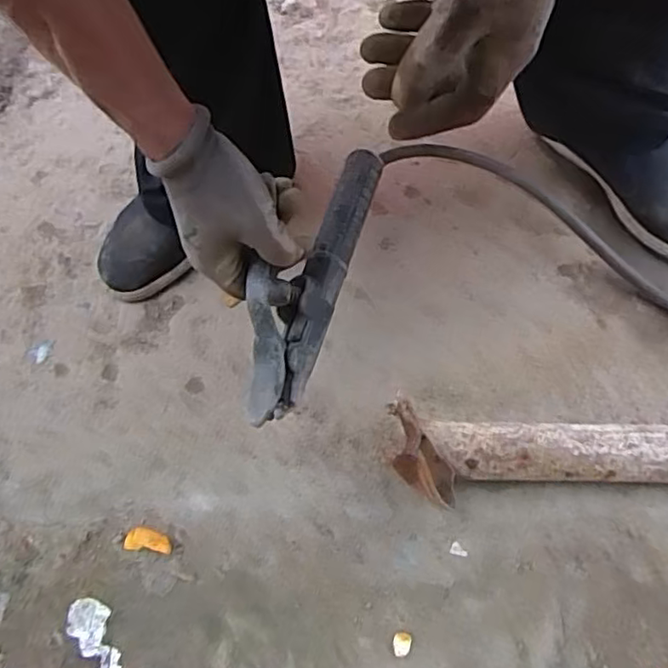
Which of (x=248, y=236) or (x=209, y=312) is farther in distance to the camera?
(x=209, y=312)

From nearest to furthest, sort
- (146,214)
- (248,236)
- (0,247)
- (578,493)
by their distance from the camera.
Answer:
(248,236)
(578,493)
(146,214)
(0,247)

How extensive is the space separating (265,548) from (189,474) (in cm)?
10.2

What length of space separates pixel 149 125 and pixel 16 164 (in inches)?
19.06

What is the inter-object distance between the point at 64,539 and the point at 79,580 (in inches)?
1.74

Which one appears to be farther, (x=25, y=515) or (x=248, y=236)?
(x=25, y=515)

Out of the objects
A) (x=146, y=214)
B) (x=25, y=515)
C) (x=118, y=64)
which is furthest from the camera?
(x=146, y=214)

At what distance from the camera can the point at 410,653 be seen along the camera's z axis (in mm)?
485

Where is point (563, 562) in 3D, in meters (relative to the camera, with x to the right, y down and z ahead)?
(0.193, 0.192, 0.503)

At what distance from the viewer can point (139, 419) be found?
0.607 metres

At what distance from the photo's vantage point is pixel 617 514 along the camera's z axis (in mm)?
514

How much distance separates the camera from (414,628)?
1.616 feet

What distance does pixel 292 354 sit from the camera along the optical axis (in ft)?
1.572

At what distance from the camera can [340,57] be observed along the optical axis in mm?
784

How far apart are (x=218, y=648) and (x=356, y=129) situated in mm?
565

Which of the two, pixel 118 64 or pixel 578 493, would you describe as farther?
pixel 578 493

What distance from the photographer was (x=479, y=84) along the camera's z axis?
1.155ft

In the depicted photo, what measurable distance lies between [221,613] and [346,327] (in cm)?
28.3

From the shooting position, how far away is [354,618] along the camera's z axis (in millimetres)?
502

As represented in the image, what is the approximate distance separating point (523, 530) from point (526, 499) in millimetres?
26

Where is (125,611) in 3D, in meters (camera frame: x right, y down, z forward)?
(-0.179, 0.239, 0.528)

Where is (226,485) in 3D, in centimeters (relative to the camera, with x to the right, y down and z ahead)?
(-9.9, 14.0, 56.4)

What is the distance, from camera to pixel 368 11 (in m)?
0.821
